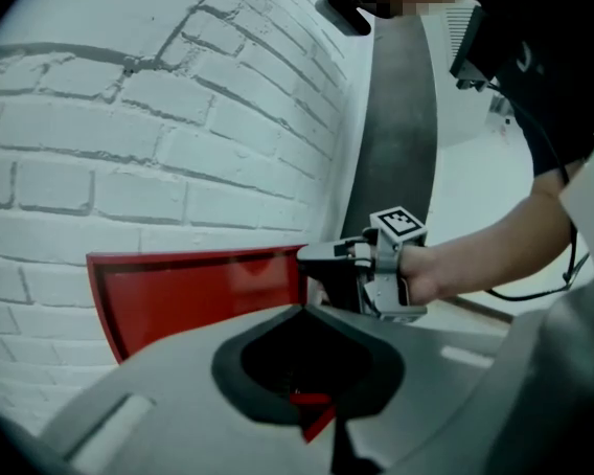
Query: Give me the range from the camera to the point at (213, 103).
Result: roughly 153 mm
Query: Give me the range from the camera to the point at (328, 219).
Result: roughly 401 mm
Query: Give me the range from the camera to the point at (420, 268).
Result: roughly 152 mm
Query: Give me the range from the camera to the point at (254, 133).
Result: roughly 210 mm
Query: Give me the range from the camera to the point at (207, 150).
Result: roughly 172 mm
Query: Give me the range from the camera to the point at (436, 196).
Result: roughly 2049 mm
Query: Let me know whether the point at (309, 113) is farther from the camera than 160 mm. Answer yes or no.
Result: yes
